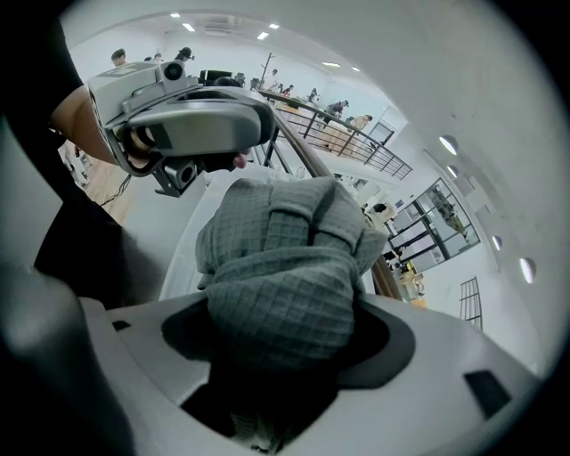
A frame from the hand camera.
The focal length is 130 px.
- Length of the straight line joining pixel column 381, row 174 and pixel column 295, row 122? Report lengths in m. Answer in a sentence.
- The distance from pixel column 381, row 174 to pixel column 295, row 122 is 4.366 m.
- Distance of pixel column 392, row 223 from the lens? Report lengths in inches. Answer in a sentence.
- The z-distance from the camera to pixel column 392, row 223 is 249.4 in.
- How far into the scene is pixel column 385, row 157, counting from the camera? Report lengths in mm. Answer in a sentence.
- Pixel column 385, row 157 lies at roughly 3958 mm from the camera.
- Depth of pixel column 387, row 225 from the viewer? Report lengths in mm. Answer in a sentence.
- The z-distance from the camera to pixel column 387, row 225 is 6487 mm.
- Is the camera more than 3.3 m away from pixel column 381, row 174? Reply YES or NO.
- YES.
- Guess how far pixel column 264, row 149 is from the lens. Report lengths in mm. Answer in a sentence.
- In this image, the depth of pixel column 264, row 149 is roughly 1345 mm.
